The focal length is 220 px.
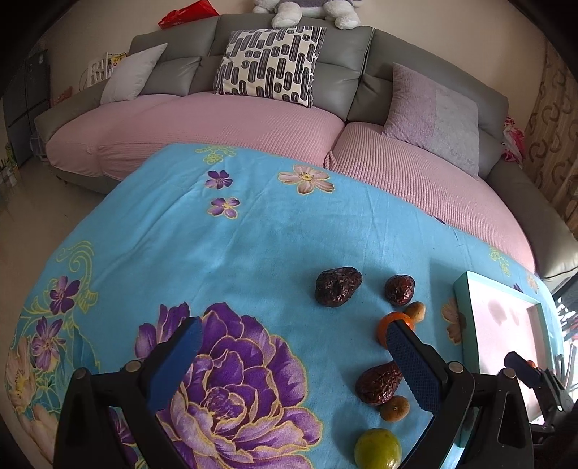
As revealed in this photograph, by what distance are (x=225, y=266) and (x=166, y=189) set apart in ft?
0.523

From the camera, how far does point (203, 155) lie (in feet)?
1.079

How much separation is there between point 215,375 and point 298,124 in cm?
57.0

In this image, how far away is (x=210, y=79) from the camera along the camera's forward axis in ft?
2.389

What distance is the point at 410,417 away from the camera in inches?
5.57

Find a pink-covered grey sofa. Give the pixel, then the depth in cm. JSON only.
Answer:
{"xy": [235, 126], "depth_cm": 44.7}

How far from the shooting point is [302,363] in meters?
0.167

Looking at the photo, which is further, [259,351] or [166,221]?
[166,221]

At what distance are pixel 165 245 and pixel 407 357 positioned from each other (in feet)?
0.775

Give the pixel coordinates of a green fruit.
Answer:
[378, 449]

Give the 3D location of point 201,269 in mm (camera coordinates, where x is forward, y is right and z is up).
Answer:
(206, -90, -15)

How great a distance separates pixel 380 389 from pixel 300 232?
18.6 cm

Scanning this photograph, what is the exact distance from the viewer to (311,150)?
453 mm

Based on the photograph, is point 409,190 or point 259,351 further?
point 409,190

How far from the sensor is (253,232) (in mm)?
247

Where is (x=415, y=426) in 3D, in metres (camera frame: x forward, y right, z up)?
(0.135, 0.113, -0.160)

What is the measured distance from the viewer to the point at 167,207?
0.246 metres

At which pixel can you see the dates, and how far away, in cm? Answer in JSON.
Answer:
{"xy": [338, 286], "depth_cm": 19.5}

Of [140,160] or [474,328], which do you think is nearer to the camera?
[474,328]

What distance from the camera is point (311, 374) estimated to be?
162mm
